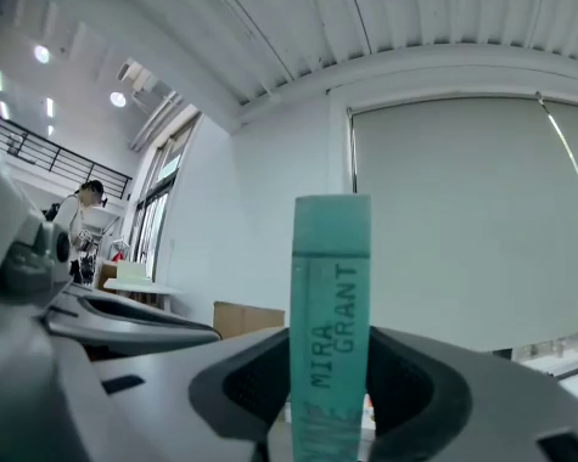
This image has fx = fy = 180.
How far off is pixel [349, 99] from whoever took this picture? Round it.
The depth is 132 centimeters.
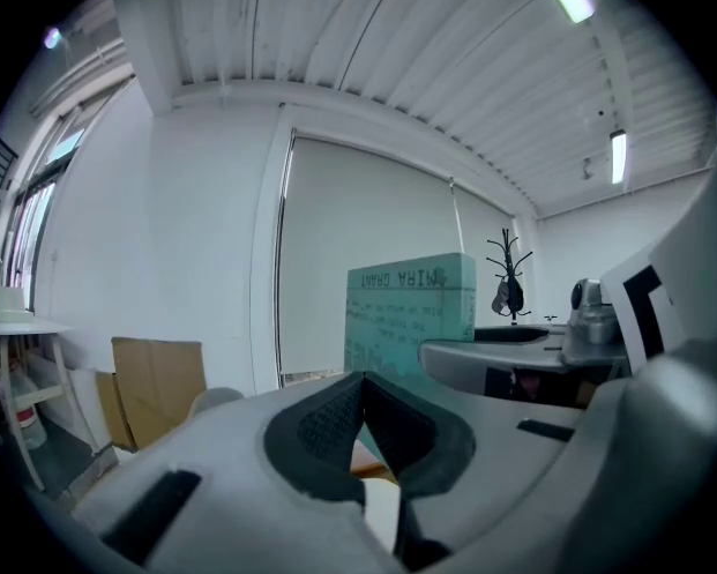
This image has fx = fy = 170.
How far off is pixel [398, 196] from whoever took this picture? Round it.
The depth is 145 centimeters.
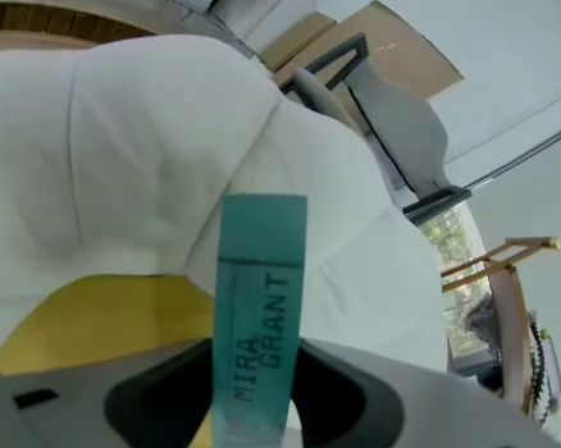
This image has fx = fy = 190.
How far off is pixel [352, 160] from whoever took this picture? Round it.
The depth is 30 centimeters.
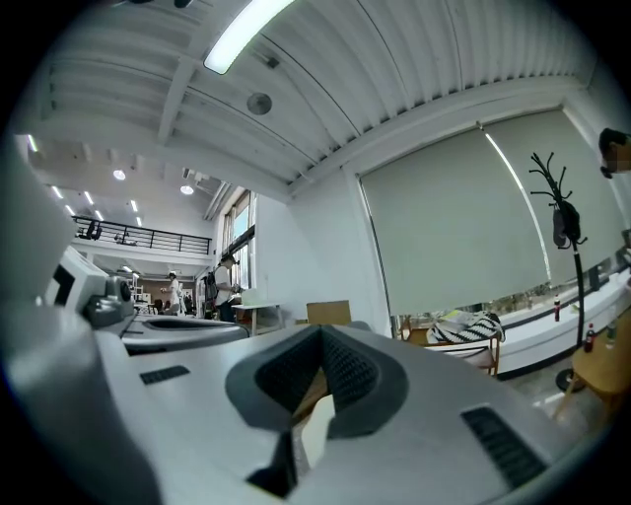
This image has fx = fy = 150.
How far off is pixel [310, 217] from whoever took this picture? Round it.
The depth is 219 centimeters.
